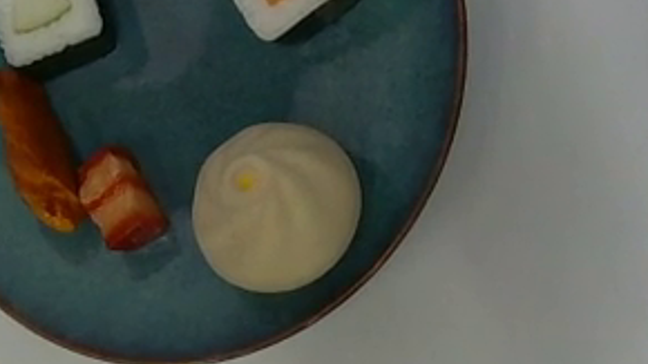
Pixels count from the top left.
**Question:** Which direction, right or left, gets the food at pixel column 280, row 190 over to the dark teal plate at pixel column 378, row 79?
**Answer:** right

**Question:** Is the measured width of the food at pixel column 280, row 190 above 5 inches?
**Answer:** no

**Question:** In image coordinates, must the food at pixel column 280, row 190 move up or down to reach the dark teal plate at pixel column 378, row 79?
**Answer:** up

